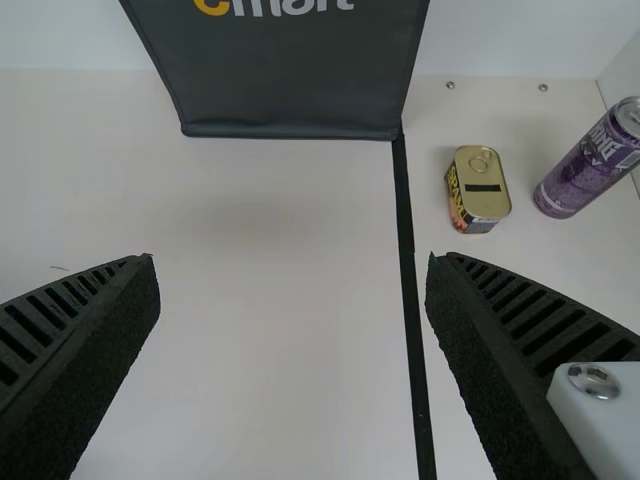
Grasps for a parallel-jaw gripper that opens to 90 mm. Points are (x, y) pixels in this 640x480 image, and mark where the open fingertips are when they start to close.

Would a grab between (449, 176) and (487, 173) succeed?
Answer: No

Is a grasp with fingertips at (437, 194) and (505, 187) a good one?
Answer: Yes

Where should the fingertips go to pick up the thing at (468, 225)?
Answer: [[442, 218], [512, 220]]

